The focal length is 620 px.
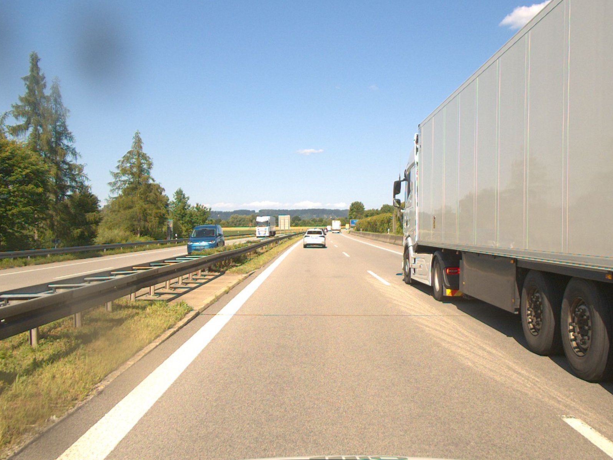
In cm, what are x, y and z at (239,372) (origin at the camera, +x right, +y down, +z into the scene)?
(-71, 143, 656)

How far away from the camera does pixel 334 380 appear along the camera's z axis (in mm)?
6177

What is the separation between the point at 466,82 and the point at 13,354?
8.21m

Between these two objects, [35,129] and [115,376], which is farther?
[35,129]

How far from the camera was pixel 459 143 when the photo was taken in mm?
11355

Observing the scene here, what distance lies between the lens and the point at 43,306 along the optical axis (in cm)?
672

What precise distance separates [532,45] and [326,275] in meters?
12.9

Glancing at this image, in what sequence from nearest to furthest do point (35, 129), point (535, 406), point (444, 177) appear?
point (535, 406) → point (444, 177) → point (35, 129)

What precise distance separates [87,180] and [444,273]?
42.2 metres

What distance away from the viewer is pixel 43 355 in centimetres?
677

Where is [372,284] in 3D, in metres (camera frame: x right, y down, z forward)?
(1.77, 1.40, 16.67)

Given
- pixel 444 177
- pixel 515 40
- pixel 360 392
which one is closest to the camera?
pixel 360 392

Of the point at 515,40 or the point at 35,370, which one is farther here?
the point at 515,40

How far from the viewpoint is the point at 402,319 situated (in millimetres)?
10230

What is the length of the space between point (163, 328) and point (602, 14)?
651 centimetres

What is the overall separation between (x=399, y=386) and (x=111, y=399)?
2.64 meters

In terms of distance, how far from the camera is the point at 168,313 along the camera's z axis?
10002 mm

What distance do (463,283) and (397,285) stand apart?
4735mm

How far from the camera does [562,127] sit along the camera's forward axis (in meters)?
6.72

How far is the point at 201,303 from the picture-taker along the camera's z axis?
1175 centimetres

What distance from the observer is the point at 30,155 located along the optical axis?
121ft

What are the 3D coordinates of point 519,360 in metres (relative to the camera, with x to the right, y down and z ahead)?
(2.47, 1.44, 7.11)

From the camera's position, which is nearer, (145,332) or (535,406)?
(535,406)
